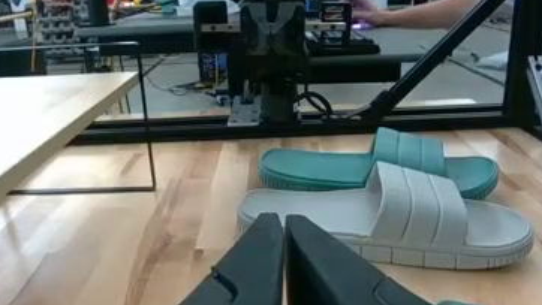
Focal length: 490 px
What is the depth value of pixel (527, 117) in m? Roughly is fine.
0.77 m
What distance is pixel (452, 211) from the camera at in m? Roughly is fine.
0.43 m
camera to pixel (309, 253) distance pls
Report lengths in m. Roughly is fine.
0.08 m
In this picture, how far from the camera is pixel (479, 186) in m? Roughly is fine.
0.51 m
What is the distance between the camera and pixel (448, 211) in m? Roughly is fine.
0.43 m
